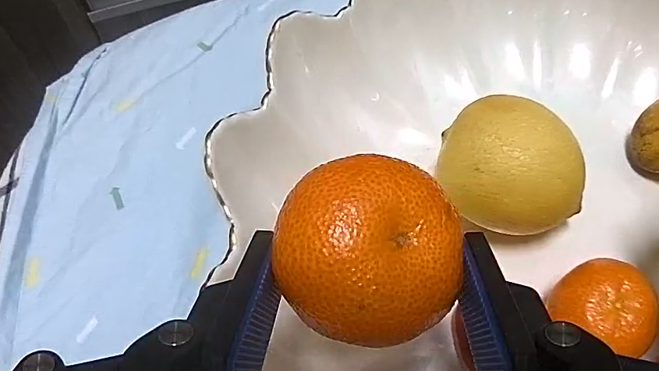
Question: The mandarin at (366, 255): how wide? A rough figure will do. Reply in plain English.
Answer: roughly 43 mm

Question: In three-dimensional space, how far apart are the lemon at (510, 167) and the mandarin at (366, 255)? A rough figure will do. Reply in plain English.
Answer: The distance is about 91 mm.

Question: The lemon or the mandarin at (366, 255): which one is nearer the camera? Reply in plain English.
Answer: It's the mandarin.

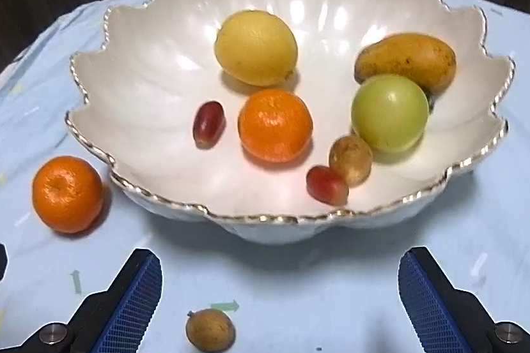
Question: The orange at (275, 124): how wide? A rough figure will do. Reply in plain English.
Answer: roughly 45 mm

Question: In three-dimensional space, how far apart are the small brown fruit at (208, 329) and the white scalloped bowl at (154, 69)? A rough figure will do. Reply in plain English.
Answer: The distance is about 202 mm.

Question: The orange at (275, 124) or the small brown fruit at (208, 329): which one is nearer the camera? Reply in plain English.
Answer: It's the small brown fruit.

